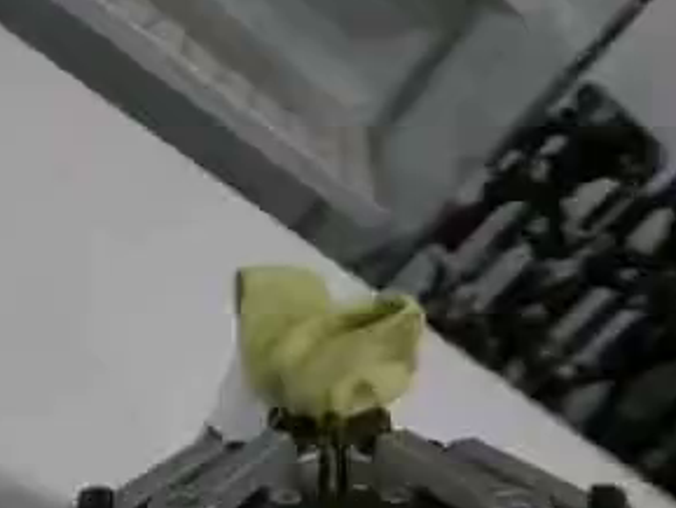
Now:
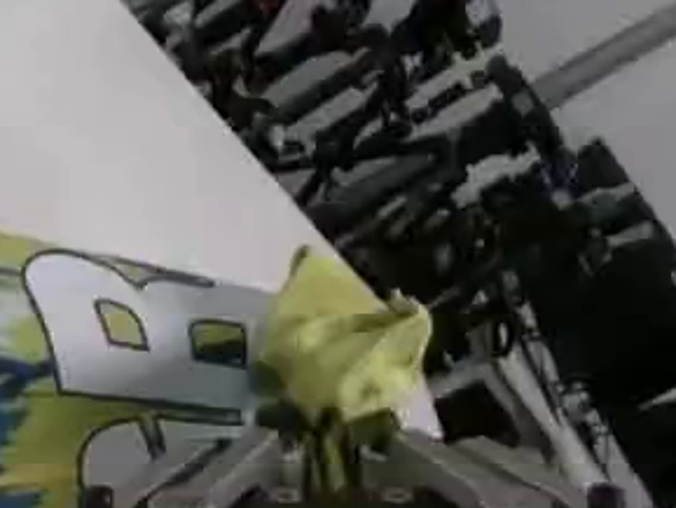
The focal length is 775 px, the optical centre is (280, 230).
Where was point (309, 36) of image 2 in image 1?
[581, 283]
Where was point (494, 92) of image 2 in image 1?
out of view
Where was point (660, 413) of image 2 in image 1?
out of view
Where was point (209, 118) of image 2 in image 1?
[565, 436]
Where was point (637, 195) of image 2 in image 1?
out of view
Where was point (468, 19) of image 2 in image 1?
out of view
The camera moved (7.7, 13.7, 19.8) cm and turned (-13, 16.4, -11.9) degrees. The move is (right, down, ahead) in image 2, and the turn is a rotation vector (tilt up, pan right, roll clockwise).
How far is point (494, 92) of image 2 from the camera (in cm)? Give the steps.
Same point in image 1: out of view, so can't triangulate
Estimated depth ≈ 148.6 cm
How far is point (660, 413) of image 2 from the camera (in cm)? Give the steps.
Same point in image 1: out of view, so can't triangulate
Estimated depth ≈ 200.4 cm
